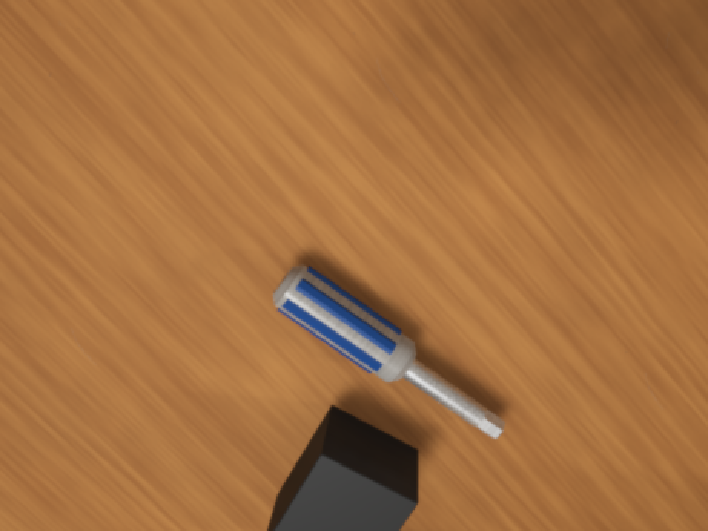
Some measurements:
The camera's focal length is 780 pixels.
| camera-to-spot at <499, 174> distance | 29 centimeters |
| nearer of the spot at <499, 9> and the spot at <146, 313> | the spot at <499, 9> |
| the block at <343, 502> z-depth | 30 centimeters |
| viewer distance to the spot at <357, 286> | 31 centimeters |
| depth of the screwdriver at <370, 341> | 30 centimeters |
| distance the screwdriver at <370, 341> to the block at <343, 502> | 6 centimeters |
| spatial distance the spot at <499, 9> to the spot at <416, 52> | 3 centimeters |
